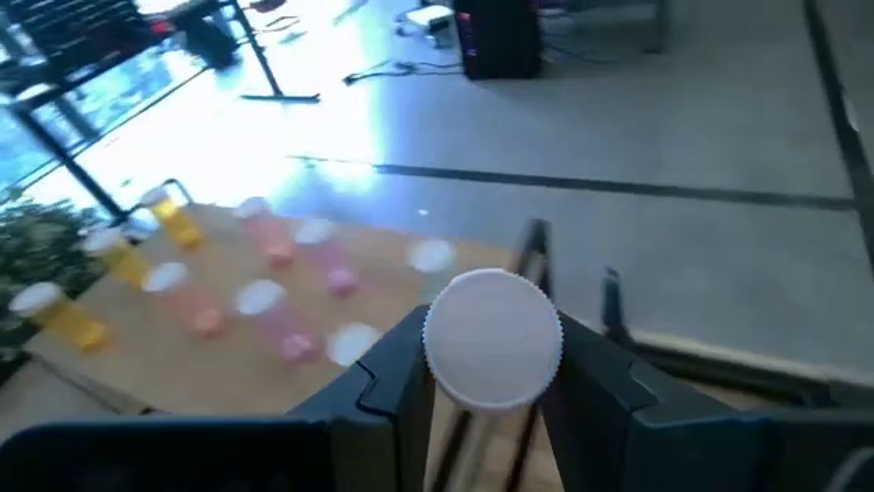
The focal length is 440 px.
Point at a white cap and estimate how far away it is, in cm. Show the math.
Location: (493, 325)
Opposite edges: (492, 269), (492, 410)
Span in pixels = 410 - 269 = 141 px
Physical span ≈ 2.6 cm
Distance from the camera = focal length · physical span / span in pixels = 440 · 2.6 / 141 = 8.1 cm
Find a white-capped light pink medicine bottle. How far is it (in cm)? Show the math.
Location: (265, 306)
Opposite edges: (266, 334), (293, 307)
Span in pixels = √((293 - 266)² + (334 - 307)²) = 38 px
Physical span ≈ 2.4 cm
Distance from the camera = focal length · physical span / span in pixels = 440 · 2.4 / 38 = 27.8 cm
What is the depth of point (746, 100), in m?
2.106
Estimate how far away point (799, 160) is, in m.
1.761
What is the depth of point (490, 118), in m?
2.431
